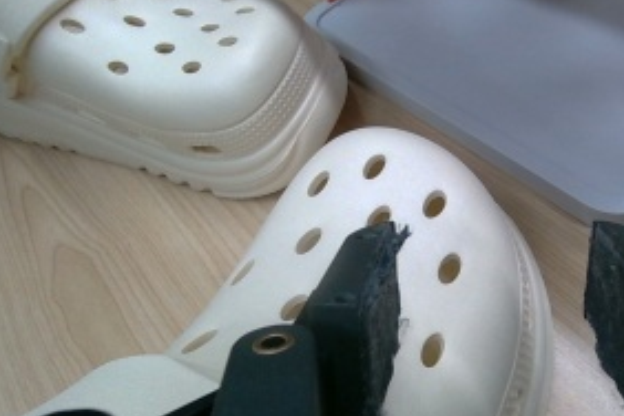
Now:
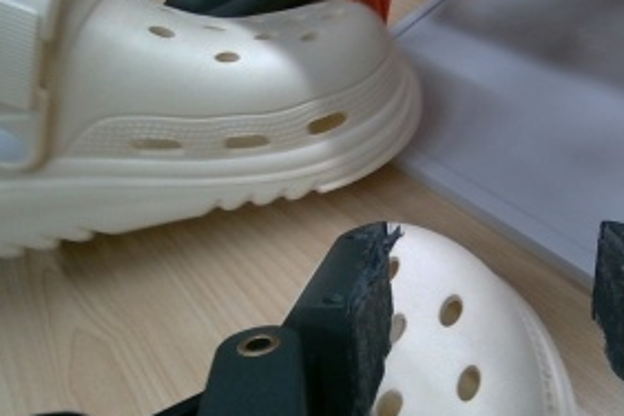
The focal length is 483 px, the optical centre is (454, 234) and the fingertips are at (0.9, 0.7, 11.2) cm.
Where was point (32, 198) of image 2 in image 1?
[10, 113]
